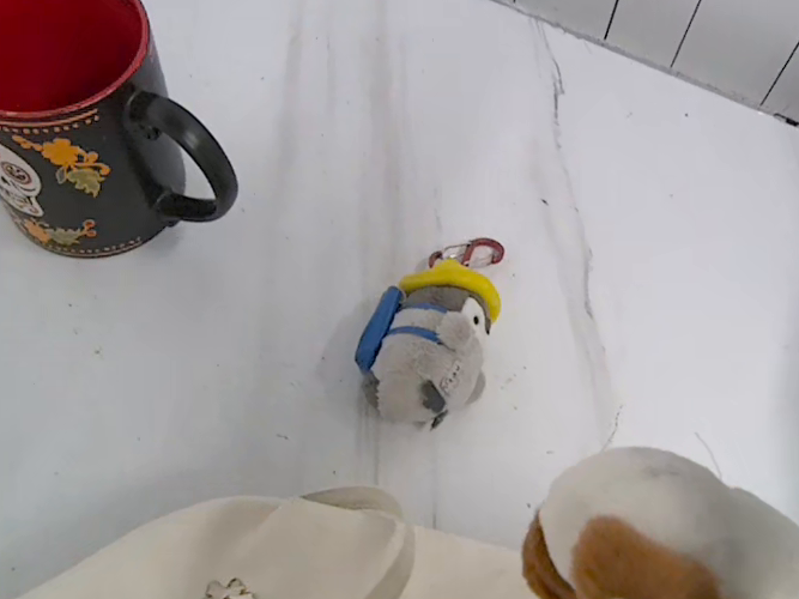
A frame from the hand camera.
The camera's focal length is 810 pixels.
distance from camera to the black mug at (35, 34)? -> Roughly 42.0 centimeters
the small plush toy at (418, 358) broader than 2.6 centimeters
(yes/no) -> Yes
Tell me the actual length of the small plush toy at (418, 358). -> Roughly 9.3 centimeters
